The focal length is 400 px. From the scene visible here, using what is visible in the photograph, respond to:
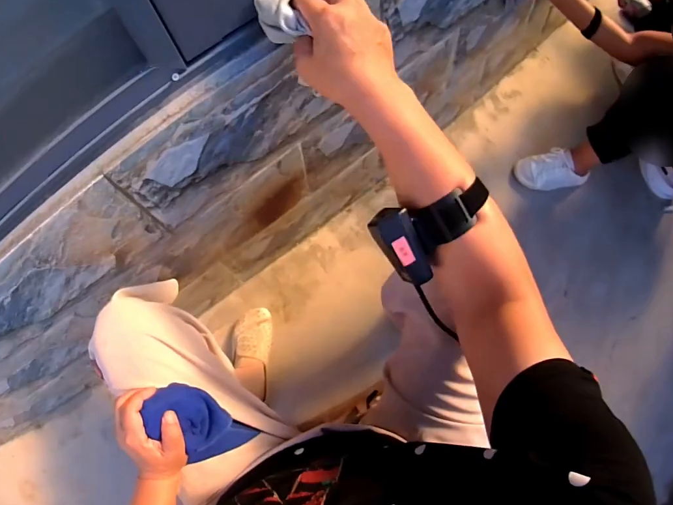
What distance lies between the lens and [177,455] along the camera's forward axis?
1.310ft

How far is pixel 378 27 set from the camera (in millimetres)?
318

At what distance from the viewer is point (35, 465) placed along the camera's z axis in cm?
77.3

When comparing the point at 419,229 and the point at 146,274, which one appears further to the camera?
the point at 146,274

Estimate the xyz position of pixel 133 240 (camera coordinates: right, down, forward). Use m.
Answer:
(-0.264, -0.014, 0.477)

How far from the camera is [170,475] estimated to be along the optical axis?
0.403m

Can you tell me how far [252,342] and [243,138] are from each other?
1.611ft

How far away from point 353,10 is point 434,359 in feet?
1.201

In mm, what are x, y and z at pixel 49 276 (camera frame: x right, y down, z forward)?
(-353, 36, 409)

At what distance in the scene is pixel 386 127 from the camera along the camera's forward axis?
0.319 meters

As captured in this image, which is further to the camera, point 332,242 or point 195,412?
point 332,242

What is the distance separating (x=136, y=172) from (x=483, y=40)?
2.541 ft

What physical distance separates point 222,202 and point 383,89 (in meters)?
0.331

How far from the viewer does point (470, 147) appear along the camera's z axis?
1.016 metres

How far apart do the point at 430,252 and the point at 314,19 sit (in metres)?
0.222

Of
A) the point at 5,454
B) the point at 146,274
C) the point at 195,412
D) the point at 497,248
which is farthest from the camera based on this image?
the point at 5,454

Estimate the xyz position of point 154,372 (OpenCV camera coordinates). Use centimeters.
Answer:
(-21.1, 14.9, 43.2)

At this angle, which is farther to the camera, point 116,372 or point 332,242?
point 332,242

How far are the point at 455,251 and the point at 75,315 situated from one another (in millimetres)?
543

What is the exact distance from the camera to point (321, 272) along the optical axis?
3.040 ft

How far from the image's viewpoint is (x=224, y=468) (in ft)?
1.452

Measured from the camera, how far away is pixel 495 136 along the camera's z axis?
1028 millimetres

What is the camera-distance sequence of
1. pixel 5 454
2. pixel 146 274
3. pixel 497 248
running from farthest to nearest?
pixel 5 454
pixel 146 274
pixel 497 248
